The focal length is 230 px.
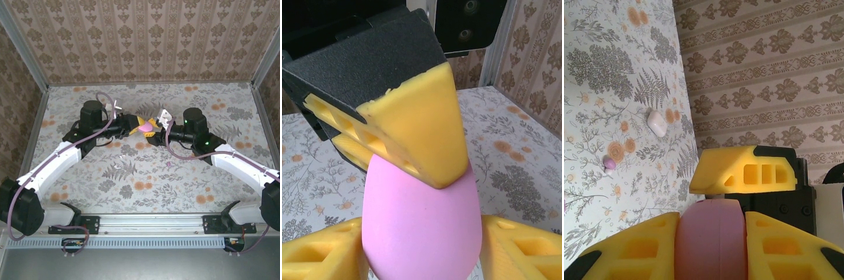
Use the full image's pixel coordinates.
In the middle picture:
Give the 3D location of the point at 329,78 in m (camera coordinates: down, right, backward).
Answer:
(-0.020, -0.030, -0.073)

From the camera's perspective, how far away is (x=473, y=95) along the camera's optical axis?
2.317 ft

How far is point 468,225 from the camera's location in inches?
2.89

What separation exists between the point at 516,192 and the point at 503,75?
0.48 m

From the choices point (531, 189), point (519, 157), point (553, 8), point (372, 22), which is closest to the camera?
point (372, 22)

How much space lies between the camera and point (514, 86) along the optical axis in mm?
731

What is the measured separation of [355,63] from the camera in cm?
7.6

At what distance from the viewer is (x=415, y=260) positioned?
6.8 cm

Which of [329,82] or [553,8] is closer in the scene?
[329,82]

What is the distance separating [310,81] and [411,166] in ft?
0.14

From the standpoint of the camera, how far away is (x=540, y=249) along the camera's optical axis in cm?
7.1

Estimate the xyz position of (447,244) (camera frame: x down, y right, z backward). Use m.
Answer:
(0.032, 0.008, -0.070)

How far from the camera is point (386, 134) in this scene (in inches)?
2.73

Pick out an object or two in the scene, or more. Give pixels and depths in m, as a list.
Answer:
- case (421, 216): 0.073 m

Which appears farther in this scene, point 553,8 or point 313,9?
point 553,8

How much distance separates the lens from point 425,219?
73mm

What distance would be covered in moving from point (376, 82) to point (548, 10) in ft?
2.22

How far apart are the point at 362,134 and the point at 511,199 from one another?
395 mm
